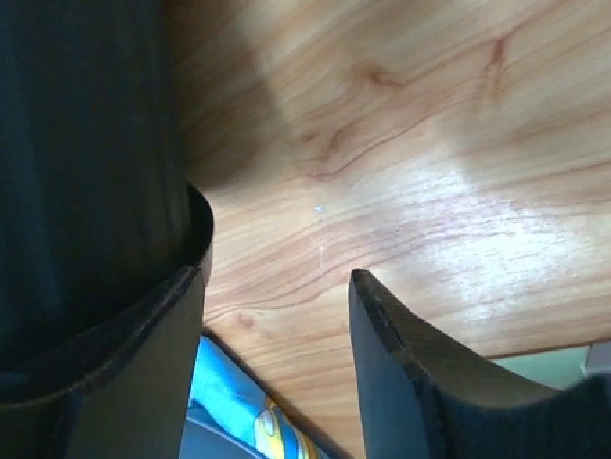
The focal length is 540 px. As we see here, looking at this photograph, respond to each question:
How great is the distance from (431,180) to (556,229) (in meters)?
0.040

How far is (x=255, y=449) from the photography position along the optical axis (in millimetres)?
275

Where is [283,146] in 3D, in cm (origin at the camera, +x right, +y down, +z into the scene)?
(-0.9, -3.2, 20.6)

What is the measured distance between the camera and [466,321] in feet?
0.623

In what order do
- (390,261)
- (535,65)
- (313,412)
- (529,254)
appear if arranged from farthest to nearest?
1. (313,412)
2. (390,261)
3. (529,254)
4. (535,65)

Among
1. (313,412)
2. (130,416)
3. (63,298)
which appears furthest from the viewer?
(313,412)

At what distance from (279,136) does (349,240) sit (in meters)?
0.048

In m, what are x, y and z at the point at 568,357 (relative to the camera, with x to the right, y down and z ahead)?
(0.082, 0.040, 0.169)

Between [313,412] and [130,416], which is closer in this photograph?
[130,416]

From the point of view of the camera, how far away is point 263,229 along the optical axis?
23.1 centimetres

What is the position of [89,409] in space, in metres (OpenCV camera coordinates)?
(-0.028, 0.023, 0.069)

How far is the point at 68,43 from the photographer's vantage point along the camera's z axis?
113mm

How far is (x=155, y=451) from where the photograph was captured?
103 mm

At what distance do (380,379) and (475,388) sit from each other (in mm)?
31

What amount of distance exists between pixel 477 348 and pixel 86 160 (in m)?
0.143

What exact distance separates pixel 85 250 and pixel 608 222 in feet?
0.448

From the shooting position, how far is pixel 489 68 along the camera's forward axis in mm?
151

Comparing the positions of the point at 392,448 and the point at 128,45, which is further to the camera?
the point at 128,45

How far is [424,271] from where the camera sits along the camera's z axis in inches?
7.53

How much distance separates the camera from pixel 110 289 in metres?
0.127

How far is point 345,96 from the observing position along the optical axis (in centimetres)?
18.2

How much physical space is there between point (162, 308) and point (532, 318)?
12.1cm

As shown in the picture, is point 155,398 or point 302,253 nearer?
point 155,398
